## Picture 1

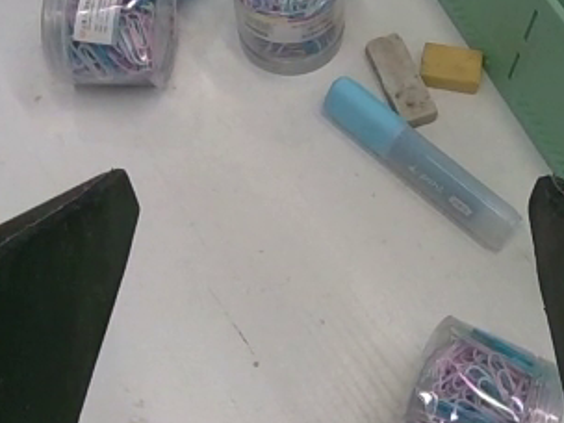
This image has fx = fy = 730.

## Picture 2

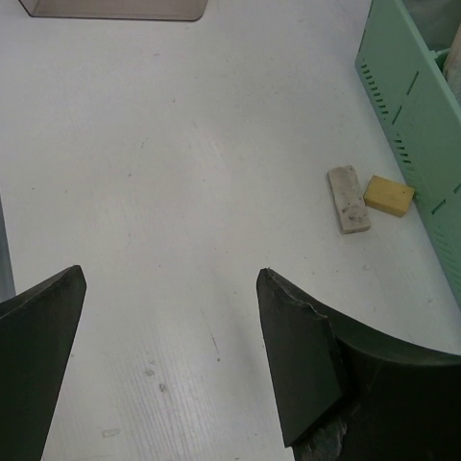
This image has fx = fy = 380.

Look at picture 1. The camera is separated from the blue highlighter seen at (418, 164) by 0.361 meters.
